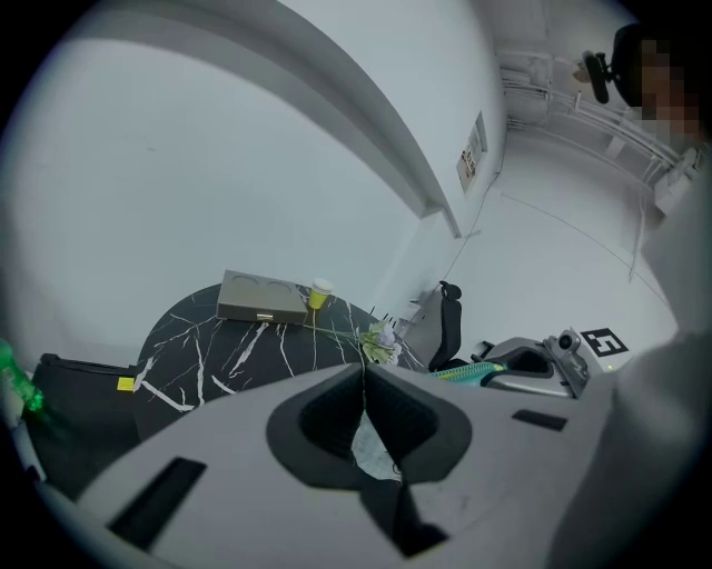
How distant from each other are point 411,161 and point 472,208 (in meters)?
1.015

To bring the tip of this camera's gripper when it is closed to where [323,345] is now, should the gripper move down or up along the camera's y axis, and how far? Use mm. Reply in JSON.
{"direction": "down", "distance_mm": 123}

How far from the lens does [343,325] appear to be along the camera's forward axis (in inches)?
23.44

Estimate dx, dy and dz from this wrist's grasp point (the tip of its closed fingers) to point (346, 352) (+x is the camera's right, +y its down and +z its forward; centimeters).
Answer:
(-4.4, 15.2, 35.6)

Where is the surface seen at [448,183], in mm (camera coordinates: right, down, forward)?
(537, -591, 854)

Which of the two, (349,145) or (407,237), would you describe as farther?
(407,237)

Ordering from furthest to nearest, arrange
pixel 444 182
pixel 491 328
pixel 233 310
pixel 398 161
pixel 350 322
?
pixel 491 328 → pixel 444 182 → pixel 398 161 → pixel 350 322 → pixel 233 310

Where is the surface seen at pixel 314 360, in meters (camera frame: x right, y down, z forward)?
(-0.110, 0.192, 0.382)

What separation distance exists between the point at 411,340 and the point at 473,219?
1464 mm

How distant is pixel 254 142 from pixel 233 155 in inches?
2.80

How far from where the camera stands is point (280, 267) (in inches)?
25.27

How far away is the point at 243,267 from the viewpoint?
0.534 meters

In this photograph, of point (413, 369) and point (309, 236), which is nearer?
point (413, 369)

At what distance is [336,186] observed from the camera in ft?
2.021

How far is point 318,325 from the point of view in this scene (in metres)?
0.527

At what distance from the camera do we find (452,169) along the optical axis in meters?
0.800

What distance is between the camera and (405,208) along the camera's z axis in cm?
97.3

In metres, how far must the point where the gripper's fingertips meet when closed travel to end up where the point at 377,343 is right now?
0.416

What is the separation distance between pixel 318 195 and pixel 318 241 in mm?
195

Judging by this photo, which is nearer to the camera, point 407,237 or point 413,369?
point 413,369

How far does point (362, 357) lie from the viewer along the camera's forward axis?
47.8 cm

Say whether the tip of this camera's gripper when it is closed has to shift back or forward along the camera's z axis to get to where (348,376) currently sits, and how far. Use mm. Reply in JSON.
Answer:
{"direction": "back", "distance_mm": 21}

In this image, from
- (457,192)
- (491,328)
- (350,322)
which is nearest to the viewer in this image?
(350,322)

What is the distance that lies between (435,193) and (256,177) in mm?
976

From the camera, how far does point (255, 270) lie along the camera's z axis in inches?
22.52

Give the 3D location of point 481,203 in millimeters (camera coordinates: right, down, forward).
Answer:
(1272, -820, 1435)

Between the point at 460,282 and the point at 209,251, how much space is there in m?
1.888
